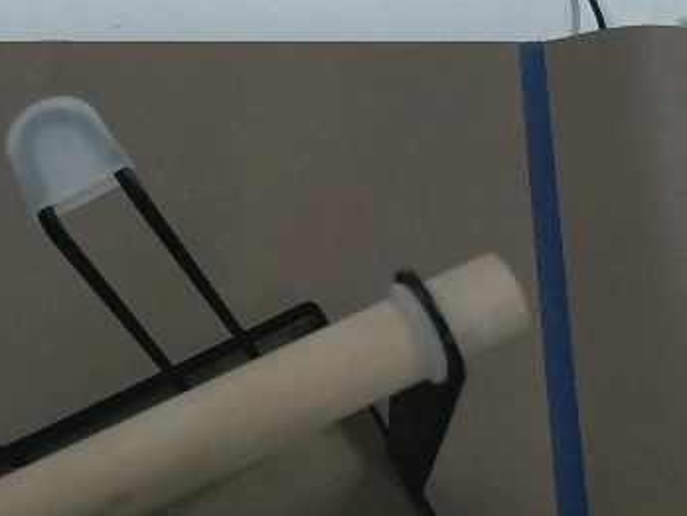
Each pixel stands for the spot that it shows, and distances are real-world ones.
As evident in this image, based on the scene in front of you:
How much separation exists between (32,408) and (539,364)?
0.177m

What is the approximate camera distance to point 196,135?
35.6cm

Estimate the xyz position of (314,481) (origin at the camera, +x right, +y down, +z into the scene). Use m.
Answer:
(-0.010, 0.074, 0.306)

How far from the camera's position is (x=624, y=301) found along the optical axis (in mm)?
331

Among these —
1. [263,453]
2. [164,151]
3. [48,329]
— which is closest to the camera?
[263,453]

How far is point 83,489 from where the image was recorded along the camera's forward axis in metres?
0.132

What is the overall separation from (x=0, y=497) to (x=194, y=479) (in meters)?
0.027

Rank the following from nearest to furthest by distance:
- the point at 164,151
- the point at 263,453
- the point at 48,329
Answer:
the point at 263,453 < the point at 48,329 < the point at 164,151

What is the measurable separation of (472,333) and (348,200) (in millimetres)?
207

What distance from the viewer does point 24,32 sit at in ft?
1.643

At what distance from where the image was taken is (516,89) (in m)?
0.363

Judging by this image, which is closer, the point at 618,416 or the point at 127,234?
the point at 618,416

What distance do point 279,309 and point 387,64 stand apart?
11.1 cm

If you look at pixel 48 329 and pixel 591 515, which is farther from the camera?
pixel 48 329

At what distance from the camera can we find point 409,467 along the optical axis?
0.273 meters

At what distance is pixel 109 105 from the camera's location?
361 millimetres

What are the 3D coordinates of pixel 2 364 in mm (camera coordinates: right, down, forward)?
(-120, 37, 323)

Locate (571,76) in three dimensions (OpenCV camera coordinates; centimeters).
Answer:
(9.0, -7.2, 36.4)

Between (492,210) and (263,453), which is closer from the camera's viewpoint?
(263,453)

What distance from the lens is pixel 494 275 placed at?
14.5cm

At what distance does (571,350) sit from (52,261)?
0.625ft

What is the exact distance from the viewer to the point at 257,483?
306 mm

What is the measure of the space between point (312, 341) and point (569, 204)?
223mm
